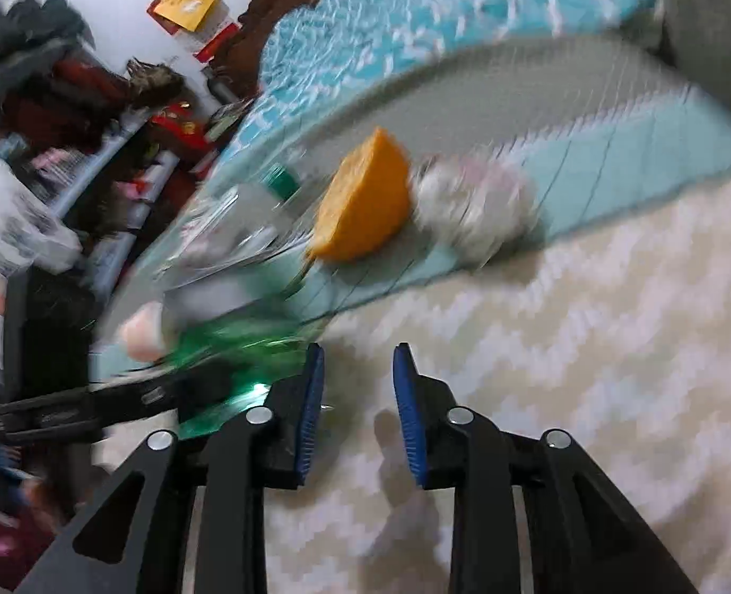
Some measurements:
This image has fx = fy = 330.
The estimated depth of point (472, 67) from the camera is 0.285 metres.
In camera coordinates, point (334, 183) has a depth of 0.202 metres.
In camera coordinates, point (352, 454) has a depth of 0.145 metres.
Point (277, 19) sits 1.484 metres from the camera.
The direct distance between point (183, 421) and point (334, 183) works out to 0.167 metres.
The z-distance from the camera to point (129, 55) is 1.380 metres.
